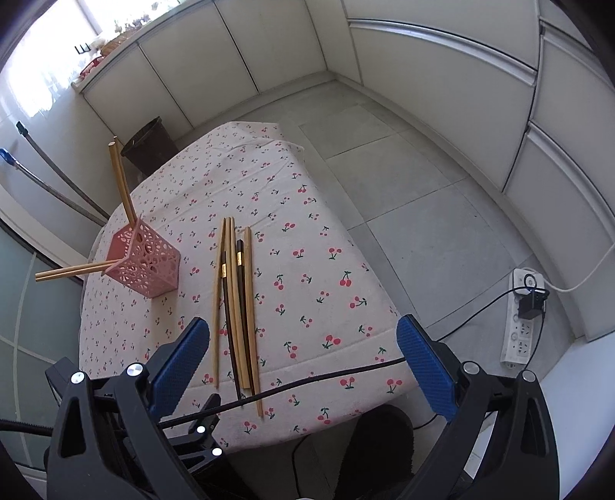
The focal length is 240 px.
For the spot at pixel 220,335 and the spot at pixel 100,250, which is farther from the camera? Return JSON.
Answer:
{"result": "spot at pixel 100,250"}
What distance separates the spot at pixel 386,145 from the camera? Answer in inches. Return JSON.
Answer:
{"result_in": 28.2}
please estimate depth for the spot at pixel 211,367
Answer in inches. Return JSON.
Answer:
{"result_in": 9.6}
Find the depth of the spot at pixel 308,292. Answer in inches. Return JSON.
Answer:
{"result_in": 10.1}
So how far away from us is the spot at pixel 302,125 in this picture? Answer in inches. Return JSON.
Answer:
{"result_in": 36.2}
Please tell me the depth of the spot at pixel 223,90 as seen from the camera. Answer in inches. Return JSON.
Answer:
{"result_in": 38.3}
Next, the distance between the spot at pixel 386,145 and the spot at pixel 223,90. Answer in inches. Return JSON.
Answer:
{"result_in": 35.0}
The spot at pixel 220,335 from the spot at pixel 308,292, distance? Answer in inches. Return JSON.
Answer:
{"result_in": 4.7}
